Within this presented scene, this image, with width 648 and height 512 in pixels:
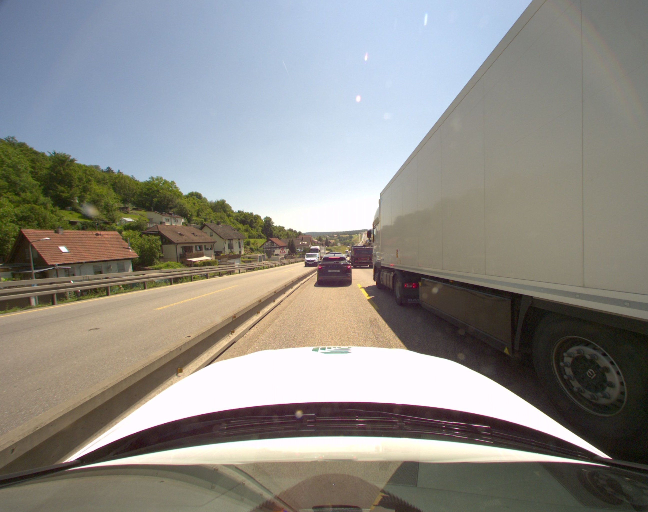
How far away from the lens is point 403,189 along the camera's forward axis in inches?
258

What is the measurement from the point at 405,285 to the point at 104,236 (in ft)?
161

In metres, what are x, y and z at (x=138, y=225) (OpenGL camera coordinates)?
(-51.02, 7.72, -65.16)

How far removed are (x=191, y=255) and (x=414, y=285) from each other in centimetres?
5174

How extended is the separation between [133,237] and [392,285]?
50.1 m

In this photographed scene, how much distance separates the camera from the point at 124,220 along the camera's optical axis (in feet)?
228

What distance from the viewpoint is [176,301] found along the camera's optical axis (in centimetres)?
851

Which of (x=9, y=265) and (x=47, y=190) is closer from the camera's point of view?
(x=9, y=265)

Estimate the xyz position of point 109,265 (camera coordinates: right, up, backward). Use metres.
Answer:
(-32.67, -1.66, -36.10)

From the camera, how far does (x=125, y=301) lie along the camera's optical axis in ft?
28.6

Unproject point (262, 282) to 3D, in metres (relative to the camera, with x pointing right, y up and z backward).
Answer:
(-3.88, -1.64, -14.22)

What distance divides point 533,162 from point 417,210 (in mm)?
3152

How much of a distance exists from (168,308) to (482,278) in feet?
26.5

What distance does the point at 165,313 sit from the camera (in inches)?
262

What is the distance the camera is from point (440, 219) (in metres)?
4.38

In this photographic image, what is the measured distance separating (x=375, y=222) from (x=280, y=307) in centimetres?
621

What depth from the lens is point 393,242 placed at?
764 cm

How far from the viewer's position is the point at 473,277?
343 cm

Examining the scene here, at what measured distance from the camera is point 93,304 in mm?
8172

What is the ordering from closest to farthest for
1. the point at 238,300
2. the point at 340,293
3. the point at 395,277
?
the point at 395,277 → the point at 238,300 → the point at 340,293

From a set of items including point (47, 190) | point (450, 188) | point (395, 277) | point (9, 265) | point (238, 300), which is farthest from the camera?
point (47, 190)

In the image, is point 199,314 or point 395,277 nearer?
point 199,314

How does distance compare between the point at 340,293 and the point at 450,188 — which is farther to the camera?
the point at 340,293
